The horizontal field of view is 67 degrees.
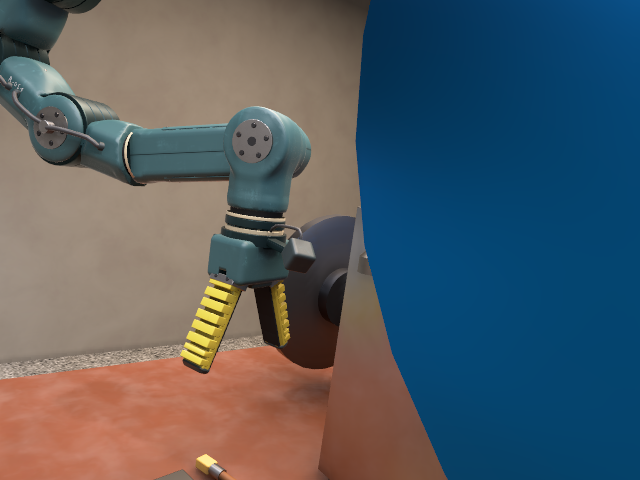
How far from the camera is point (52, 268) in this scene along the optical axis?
253.2 centimetres

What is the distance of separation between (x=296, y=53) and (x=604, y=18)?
10.733 ft

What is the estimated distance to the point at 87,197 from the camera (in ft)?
8.447

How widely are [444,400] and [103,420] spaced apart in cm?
60.6

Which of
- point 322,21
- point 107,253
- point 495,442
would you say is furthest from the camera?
point 322,21

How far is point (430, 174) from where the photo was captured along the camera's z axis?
210 millimetres

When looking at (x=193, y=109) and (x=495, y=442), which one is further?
(x=193, y=109)

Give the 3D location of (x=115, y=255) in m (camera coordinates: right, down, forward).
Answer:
(-1.148, 0.087, 2.720)

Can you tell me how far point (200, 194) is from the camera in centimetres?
296.8

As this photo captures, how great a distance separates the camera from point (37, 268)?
2.489 metres

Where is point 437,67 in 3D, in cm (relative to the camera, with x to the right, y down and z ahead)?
(5.1, -7.5, 20.9)

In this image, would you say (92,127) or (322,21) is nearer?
(92,127)

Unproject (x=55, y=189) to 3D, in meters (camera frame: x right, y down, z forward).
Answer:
(-1.350, -0.258, 2.474)

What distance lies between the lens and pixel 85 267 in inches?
103.65

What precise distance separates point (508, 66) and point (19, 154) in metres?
2.675

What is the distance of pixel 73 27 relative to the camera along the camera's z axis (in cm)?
239.3

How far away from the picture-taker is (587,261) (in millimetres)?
160

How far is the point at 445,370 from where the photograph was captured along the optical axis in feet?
0.660

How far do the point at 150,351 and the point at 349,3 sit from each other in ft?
8.764

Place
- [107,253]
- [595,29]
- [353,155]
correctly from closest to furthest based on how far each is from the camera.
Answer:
[595,29] < [107,253] < [353,155]

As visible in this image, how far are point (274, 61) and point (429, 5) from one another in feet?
10.180

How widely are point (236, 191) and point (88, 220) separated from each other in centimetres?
240.8

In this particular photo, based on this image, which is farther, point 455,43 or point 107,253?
point 107,253
